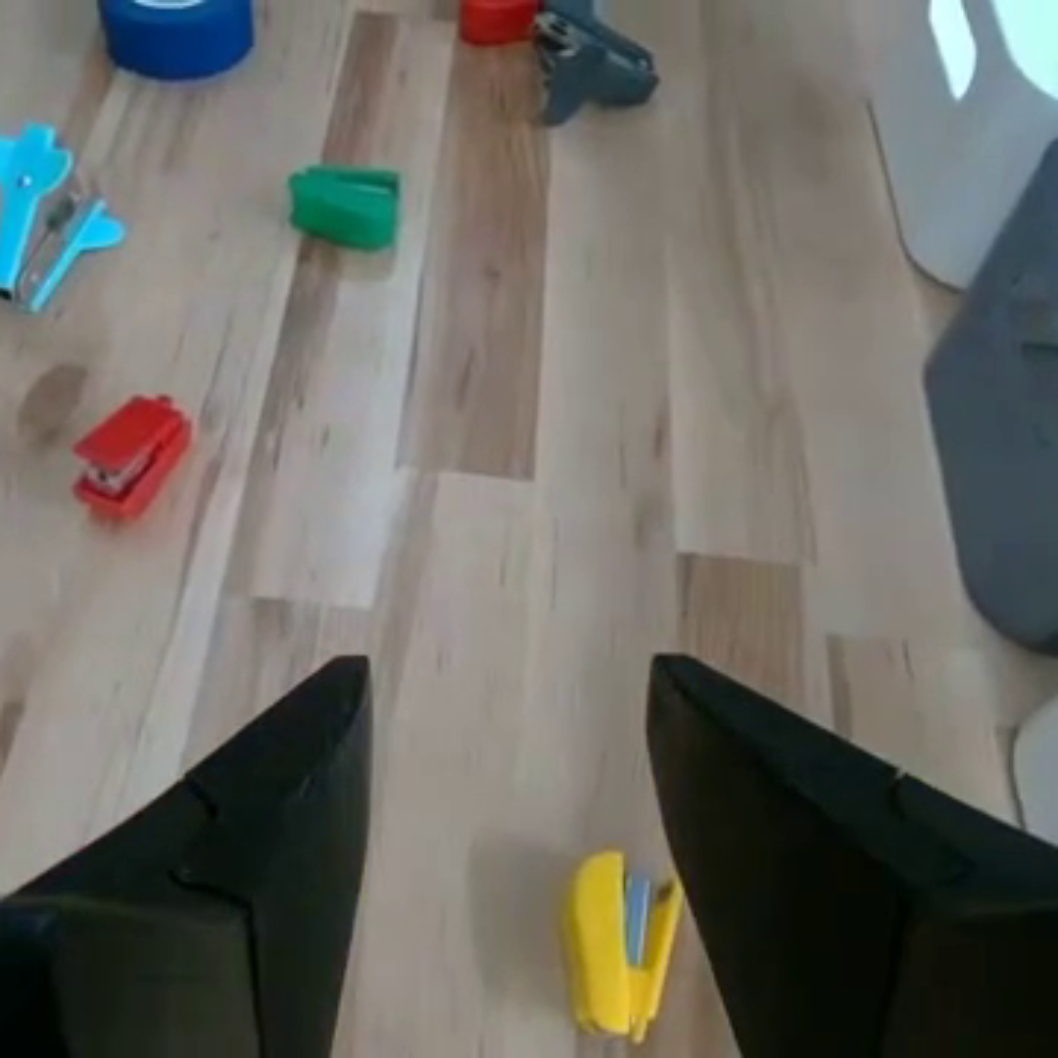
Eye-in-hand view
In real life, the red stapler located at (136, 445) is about four centimetres long.
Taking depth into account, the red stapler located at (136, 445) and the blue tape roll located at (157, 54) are nineteen centimetres apart.
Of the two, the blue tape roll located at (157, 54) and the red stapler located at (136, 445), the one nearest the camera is the red stapler.
